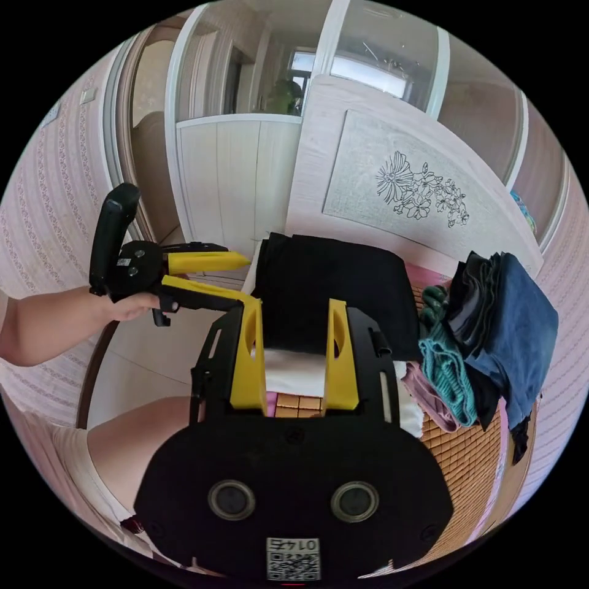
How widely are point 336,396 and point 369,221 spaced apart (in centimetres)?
63.3

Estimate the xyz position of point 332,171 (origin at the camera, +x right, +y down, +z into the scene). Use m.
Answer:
(0.122, -0.410, 0.447)

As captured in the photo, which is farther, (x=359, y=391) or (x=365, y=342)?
(x=365, y=342)

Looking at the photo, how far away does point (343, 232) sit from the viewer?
0.59 meters

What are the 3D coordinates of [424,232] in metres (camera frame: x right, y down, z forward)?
(0.506, -0.264, 0.517)

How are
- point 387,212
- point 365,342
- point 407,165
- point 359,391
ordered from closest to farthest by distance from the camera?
point 359,391 → point 365,342 → point 407,165 → point 387,212

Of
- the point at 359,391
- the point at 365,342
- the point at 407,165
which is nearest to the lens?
the point at 359,391

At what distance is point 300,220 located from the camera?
587 mm

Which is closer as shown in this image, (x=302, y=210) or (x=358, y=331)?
(x=358, y=331)

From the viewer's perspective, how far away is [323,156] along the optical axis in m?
0.42

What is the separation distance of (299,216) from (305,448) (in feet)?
2.10

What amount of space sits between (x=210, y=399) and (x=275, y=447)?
3.4cm

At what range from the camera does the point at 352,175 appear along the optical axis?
17.43 inches

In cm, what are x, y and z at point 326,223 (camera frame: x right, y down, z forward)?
(11.9, -28.0, 57.8)

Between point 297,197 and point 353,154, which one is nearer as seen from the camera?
point 353,154

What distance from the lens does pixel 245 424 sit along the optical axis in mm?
46

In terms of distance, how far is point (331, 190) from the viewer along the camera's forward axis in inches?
19.42

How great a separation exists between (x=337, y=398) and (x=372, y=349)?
0.107 feet

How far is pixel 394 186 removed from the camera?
17.15 inches

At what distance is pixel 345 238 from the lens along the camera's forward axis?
60.8cm

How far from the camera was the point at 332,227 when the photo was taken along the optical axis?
1.923 ft

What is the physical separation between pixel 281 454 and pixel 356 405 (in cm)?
3.4

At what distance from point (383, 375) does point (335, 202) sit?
1.941ft
